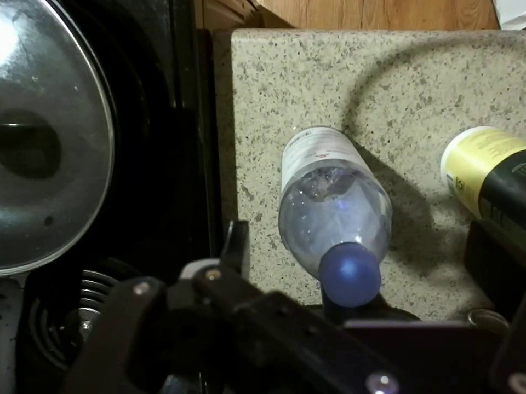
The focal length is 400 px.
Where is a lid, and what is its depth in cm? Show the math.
Location: (350, 272)
Endpoints: (319, 274), (380, 274)
Size in the image = 380 - 319 = 61 px
Actual size: about 3.3 cm
Distance from the camera = focal length * actual size / size in the image = 400 * 3.3 / 61 = 21.6 cm
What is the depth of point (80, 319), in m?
0.43
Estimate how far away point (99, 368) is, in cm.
8.1
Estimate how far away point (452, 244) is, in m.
0.48
